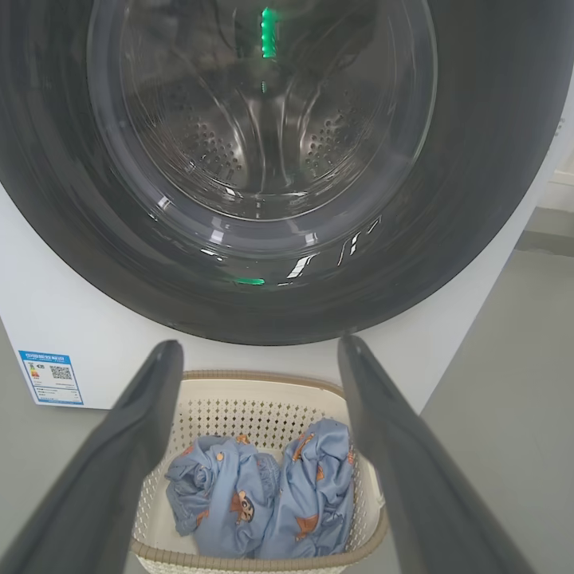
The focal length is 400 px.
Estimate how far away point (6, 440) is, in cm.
53.9
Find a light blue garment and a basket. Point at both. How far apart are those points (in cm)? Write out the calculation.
Light blue garment: at (312, 519), depth ≈ 42.1 cm
Basket: at (262, 405), depth ≈ 54.5 cm
Difference across the image ≈ 10.0 cm
Depth difference = 54.5 − 42.1 = 12.4 cm
Distance = √(difference across the image² + depth difference²) = √(10.0² + 12.4²) = 15.9 cm
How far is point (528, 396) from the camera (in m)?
0.72
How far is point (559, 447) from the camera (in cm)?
63.4
